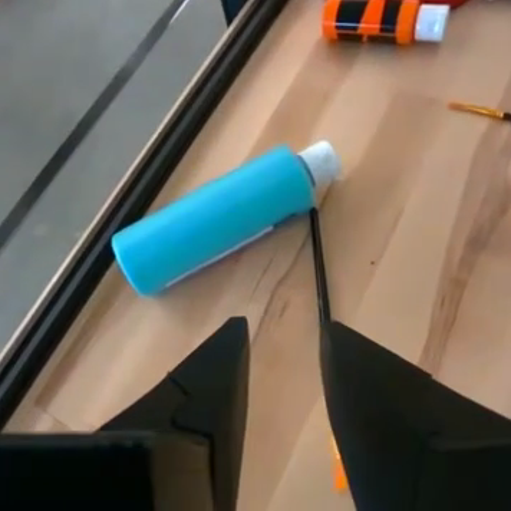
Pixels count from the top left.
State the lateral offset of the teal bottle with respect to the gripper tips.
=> Left by 2.8 cm
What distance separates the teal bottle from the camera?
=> 30.3 cm
